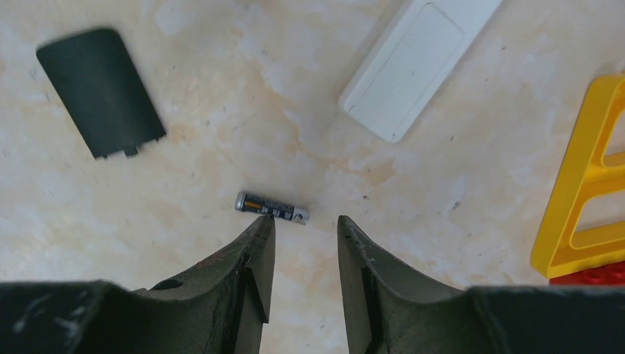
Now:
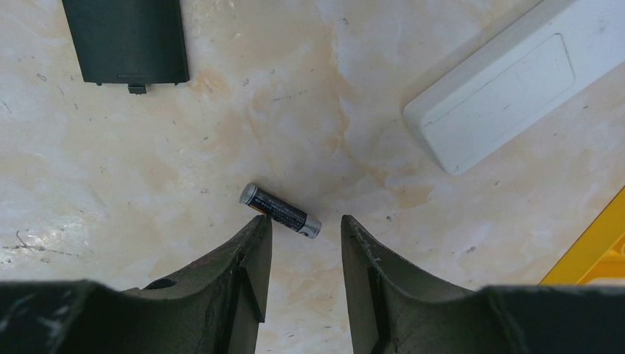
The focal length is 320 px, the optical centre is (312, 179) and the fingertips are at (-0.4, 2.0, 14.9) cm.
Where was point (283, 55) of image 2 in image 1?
[228, 94]
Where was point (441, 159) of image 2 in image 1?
[376, 133]
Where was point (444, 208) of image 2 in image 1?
[413, 174]
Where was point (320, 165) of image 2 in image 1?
[288, 169]
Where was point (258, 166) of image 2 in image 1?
[239, 185]
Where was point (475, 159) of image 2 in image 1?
[406, 124]
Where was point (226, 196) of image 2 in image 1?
[224, 216]
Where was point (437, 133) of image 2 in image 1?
[363, 113]
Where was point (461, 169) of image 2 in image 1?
[397, 135]
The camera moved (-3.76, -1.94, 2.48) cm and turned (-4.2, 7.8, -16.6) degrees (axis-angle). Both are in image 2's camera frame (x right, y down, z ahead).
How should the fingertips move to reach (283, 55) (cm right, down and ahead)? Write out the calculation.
In image 1: (228, 94)
Lens distortion: small
Without the rotation = (228, 94) rotated by (4.2, -7.8, 16.6) degrees = (211, 36)
Shift in x = 211 − 283 = -72 px
Pixels from centre = 211 − 312 = -101 px
Depth = (focal length × move right − pixels from centre × move ahead) / shift = (320 × (-3.76) − (-101) × 2.48) / (-72) = (-1203.2 − (-250.48)) / (-72) = -952.72 / (-72) = 13.2 cm
Right of the camera = (x − centre x) × depth / focal length = (283 − 312) × 13.2 / 320 = -1.2 cm
Down from the camera = (y − centre y) × depth / focal length = (55 − 179) × 13.2 / 320 = -5.1 cm
Offset = (right, down, depth) − fingertips = (-1.2, -5.1, 13.2) − (-0.4, 2.0, 14.9) = (-0.8, -7.1, -1.7) cm
Between the fingers? no
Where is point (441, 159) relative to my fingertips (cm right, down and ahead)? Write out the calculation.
In image 1: (376, 133)
Lens distortion: small
Without the rotation = (376, 133) rotated by (4.2, -7.8, 16.6) degrees = (346, 124)
Shift in x = 346 − 441 = -95 px
Pixels from centre = 346 − 312 = 34 px
Depth = (focal length × move right − pixels from centre × move ahead) / shift = (320 × (-3.76) − 34 × 2.48) / (-95) = (-1203.2 − 84.32) / (-95) = -1287.52 / (-95) = 13.6 cm
Right of the camera = (x − centre x) × depth / focal length = (441 − 312) × 13.6 / 320 = 5.5 cm
Down from the camera = (y − centre y) × depth / focal length = (159 − 179) × 13.6 / 320 = -0.8 cm
Offset = (right, down, depth) − fingertips = (5.5, -0.8, 13.6) − (-0.4, 2.0, 14.9) = (5.9, -2.8, -1.3) cm
Between the fingers? no
